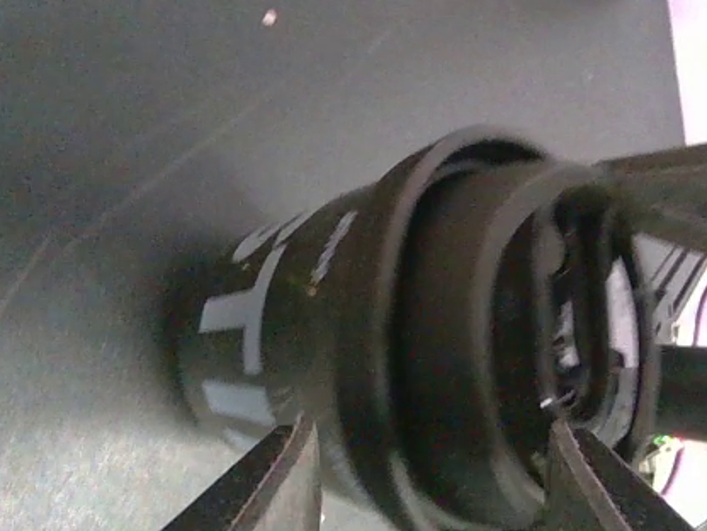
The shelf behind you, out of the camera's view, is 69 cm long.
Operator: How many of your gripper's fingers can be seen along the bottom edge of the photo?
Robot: Two of my gripper's fingers can be seen.
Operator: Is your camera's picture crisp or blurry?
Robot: The picture is blurry and grainy.
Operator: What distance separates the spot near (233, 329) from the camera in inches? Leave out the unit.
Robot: 6.0
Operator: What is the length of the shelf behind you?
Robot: 69 cm
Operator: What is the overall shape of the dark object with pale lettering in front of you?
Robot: It is roughly cylindrical, with a raised rim around it.
